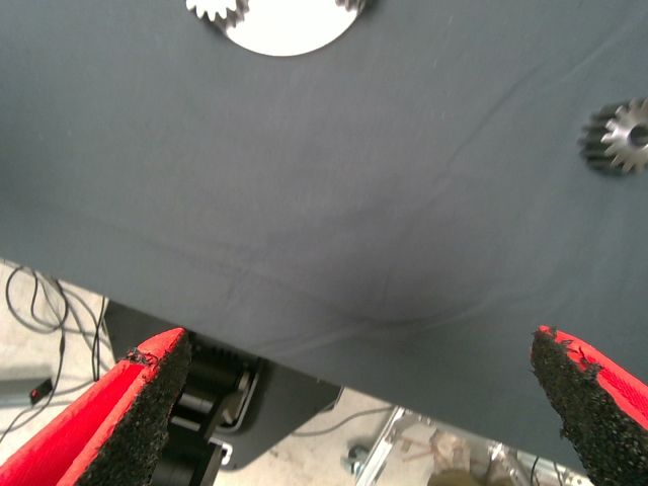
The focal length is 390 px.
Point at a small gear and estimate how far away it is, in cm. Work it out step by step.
Position in the image: (615, 142)
Opposite edges: (615, 105), (615, 171)
Span in the image = 171 - 105 = 66 px
Physical span ≈ 4.8 cm
Distance from the camera = focal length · physical span / span in the image = 390 · 4.8 / 66 = 28.4 cm
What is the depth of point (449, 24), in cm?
28.5
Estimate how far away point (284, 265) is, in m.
0.321
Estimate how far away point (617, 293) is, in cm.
32.8
